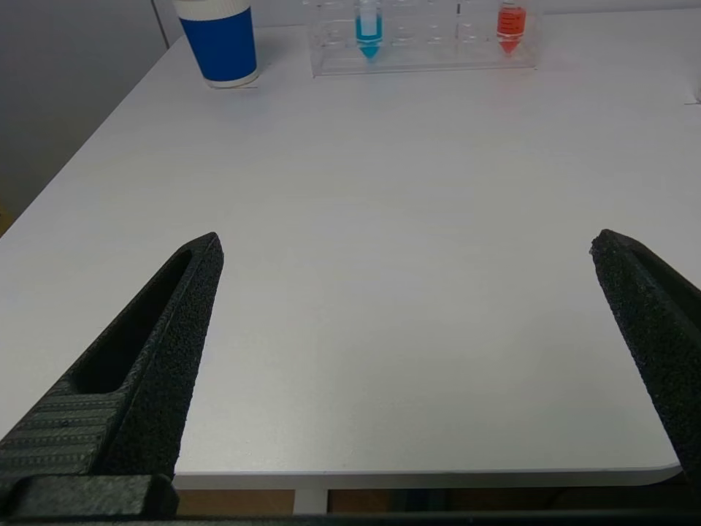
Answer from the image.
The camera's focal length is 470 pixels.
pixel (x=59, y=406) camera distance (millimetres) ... 73
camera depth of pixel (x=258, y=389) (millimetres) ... 244
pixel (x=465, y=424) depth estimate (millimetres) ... 219
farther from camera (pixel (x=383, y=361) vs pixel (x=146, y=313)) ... pixel (x=383, y=361)
